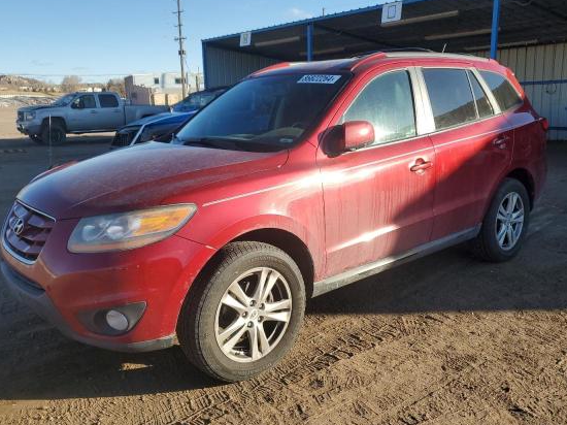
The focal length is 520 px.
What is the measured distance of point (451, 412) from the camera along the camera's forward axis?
2.66 m

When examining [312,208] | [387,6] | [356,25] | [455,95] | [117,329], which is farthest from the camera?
[356,25]

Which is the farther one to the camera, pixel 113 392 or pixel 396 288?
pixel 396 288

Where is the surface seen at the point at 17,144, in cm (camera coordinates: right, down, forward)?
(-967, -245, 1871)

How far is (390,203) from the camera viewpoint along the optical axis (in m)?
3.61

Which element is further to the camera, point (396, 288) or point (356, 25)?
point (356, 25)

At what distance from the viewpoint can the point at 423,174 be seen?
383cm

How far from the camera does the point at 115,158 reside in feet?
11.4

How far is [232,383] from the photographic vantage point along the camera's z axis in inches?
116

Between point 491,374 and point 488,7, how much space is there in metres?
12.5

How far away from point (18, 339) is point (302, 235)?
2.09 metres

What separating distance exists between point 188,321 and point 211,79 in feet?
61.4

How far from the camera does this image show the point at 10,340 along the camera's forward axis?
3487mm

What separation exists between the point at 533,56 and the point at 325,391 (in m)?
18.6

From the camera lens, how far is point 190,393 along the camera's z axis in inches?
113

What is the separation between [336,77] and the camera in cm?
365

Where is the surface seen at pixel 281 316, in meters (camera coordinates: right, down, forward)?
(-0.01, 0.61, 3.07)

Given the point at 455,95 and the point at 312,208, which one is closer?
the point at 312,208

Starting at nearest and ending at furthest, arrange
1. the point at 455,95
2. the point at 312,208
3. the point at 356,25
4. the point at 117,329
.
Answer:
the point at 117,329 < the point at 312,208 < the point at 455,95 < the point at 356,25

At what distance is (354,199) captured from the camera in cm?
337

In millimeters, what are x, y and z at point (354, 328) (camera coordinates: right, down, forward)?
(493, 810, 3626)

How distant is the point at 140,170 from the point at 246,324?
42.9 inches

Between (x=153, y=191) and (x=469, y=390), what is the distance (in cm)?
202
